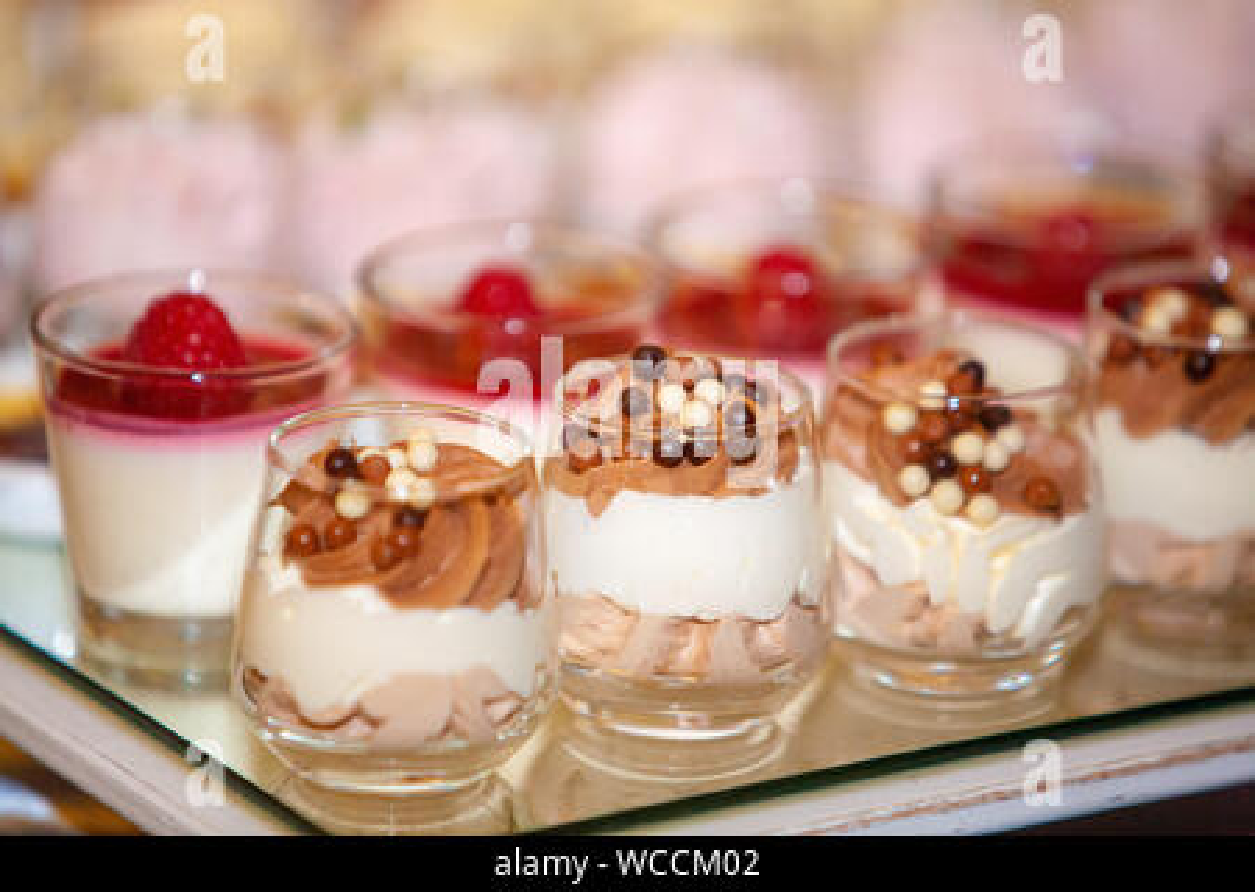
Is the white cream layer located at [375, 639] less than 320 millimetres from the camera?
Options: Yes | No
No
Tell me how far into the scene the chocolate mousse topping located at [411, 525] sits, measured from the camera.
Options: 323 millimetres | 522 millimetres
522 millimetres
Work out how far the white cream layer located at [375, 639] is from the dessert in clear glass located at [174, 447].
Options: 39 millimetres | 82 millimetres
82 millimetres
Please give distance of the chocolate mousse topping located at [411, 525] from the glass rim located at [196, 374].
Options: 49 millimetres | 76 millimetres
76 millimetres
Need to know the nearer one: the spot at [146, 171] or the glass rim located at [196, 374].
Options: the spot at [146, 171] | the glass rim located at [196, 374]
the glass rim located at [196, 374]
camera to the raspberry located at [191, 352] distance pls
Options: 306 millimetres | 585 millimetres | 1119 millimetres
585 millimetres
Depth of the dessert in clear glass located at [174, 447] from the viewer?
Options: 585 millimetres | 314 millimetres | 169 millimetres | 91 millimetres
585 millimetres
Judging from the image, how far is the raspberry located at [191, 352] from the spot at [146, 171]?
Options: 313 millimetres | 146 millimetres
146 millimetres
